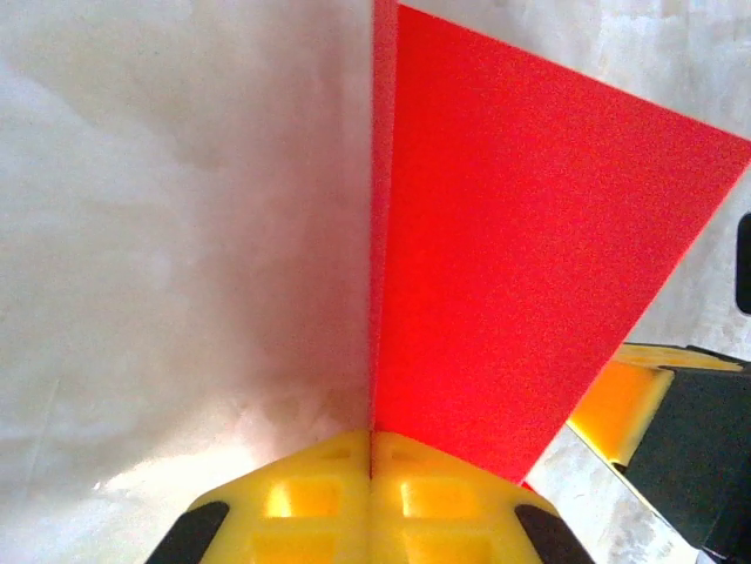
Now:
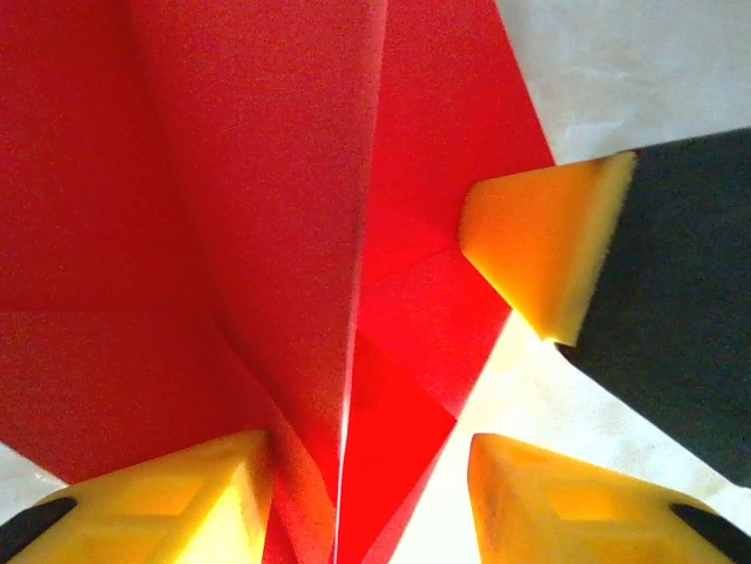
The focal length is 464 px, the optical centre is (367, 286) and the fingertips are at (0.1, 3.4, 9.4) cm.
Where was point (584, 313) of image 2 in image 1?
[635, 450]
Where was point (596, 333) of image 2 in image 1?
[640, 462]
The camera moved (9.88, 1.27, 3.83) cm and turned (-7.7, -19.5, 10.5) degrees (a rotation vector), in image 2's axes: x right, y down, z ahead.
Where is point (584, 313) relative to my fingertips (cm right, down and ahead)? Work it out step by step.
Same point in image 1: (635, 450)
Lens distortion: small
With the camera's turn undone = (635, 450) rotated by (7.7, 19.5, -10.5) degrees = (923, 342)
Disparity in x = 923 - 584 = 339 px
Pixels from centre = 923 - 367 = 556 px
Depth = (focal length · move right - pixels from centre · move ahead) / disparity = (464 · 9.88 - 556 · 3.83) / 339 = (4584.32 - 2129.48) / 339 = 2454.84 / 339 = 7.2 cm
Right of the camera = (x - centre x) · depth / focal length = (584 - 367) · 7.2 / 464 = 3.4 cm
Down from the camera = (y - centre y) · depth / focal length = (313 - 286) · 7.2 / 464 = 0.4 cm
From the fingertips = (right, down, depth) - fingertips = (3.4, 0.4, 7.2) - (0.1, 3.4, 9.4) = (3.3, -3.0, -2.2) cm
Would the fingertips close on that exact spot? no
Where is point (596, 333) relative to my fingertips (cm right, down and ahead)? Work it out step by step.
Same point in image 1: (640, 462)
Lens distortion: small
With the camera's turn undone = (640, 462) rotated by (7.7, 19.5, -10.5) degrees = (933, 356)
Disparity in x = 933 - 596 = 337 px
Pixels from centre = 933 - 367 = 566 px
Depth = (focal length · move right - pixels from centre · move ahead) / disparity = (464 · 9.88 - 566 · 3.83) / 337 = (4584.32 - 2167.78) / 337 = 2416.54 / 337 = 7.2 cm
Right of the camera = (x - centre x) · depth / focal length = (596 - 367) · 7.2 / 464 = 3.6 cm
Down from the camera = (y - centre y) · depth / focal length = (333 - 286) · 7.2 / 464 = 0.7 cm
From the fingertips = (right, down, depth) - fingertips = (3.6, 0.7, 7.2) - (0.1, 3.4, 9.4) = (3.5, -2.7, -2.2) cm
Would the fingertips close on that exact spot? no
